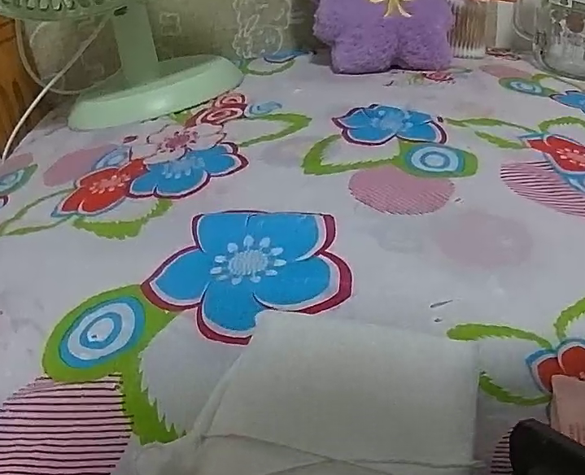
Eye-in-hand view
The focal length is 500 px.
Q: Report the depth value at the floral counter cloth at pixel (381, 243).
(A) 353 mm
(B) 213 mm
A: B
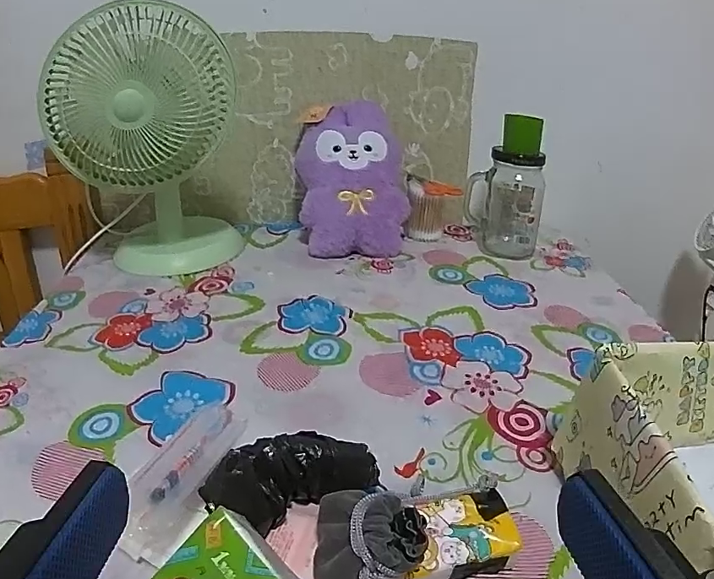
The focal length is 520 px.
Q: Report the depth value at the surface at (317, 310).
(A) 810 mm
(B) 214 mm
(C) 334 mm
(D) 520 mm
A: D
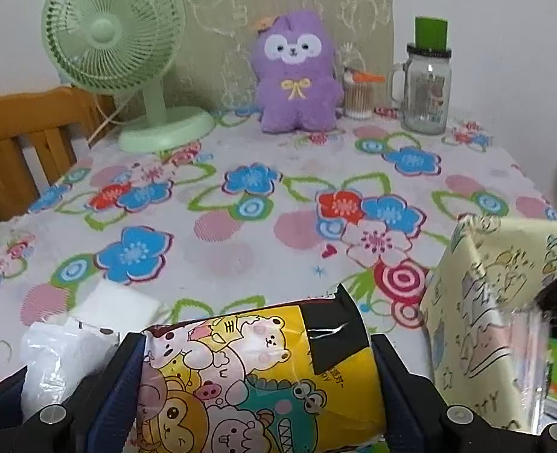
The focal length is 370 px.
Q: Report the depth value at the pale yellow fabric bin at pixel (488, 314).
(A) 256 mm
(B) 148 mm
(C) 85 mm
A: B
